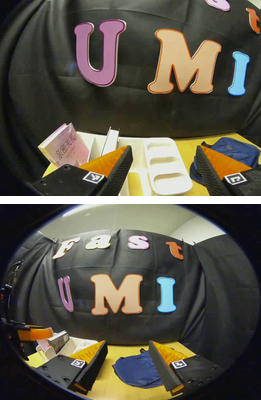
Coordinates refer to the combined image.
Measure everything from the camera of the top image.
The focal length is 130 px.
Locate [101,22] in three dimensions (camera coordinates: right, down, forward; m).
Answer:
(-0.147, -0.339, 0.420)

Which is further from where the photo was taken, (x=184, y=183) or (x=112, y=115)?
(x=112, y=115)

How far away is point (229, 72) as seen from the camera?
481 mm

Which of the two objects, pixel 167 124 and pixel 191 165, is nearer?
pixel 191 165

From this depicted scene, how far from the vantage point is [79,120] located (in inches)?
24.59

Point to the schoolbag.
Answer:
[236, 150]

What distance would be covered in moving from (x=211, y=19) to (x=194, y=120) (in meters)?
0.605

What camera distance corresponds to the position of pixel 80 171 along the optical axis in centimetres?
7.8

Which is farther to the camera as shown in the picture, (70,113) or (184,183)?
(70,113)

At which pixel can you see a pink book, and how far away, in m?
(66, 147), 0.286 m

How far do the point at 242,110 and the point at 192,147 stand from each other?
451 mm

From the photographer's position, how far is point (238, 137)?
604mm

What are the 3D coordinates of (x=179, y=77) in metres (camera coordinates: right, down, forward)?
(0.205, -0.097, 0.494)

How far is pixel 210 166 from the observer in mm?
77

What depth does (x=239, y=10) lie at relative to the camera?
31.6cm

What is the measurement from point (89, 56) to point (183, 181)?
0.569 metres

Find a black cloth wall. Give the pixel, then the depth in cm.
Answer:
(150, 115), 58.4 cm

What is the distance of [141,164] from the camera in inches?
15.93

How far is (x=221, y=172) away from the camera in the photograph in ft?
0.205

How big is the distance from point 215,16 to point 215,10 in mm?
47

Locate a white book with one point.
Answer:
(110, 140)
